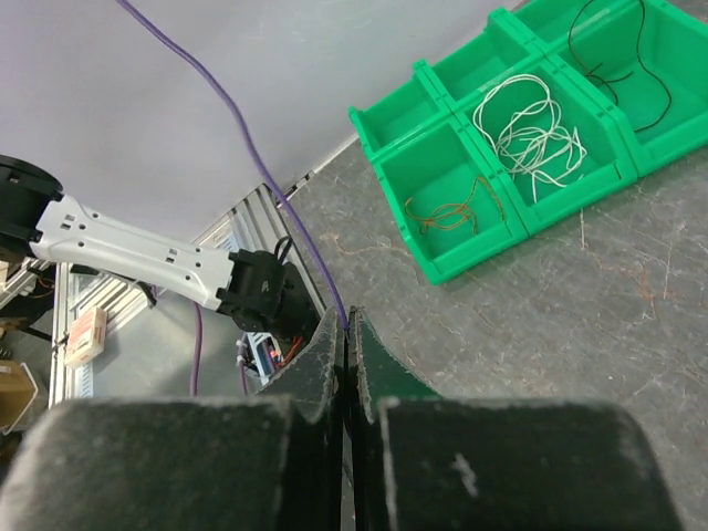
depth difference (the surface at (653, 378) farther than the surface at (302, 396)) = 12.0 in
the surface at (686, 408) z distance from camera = 14.3 in
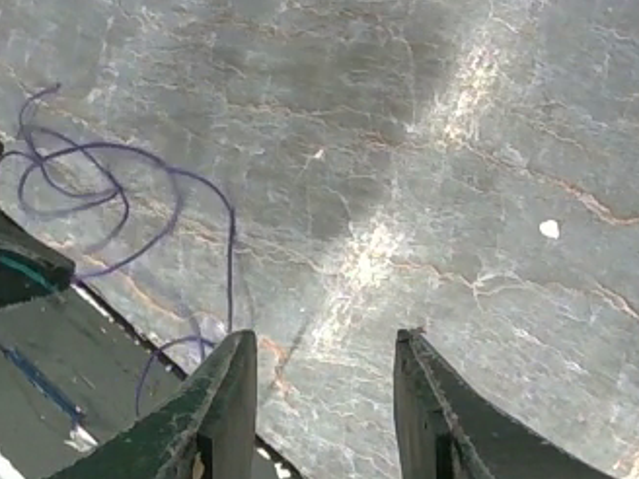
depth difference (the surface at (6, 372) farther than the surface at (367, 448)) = 3.7 in
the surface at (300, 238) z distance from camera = 12.8 in
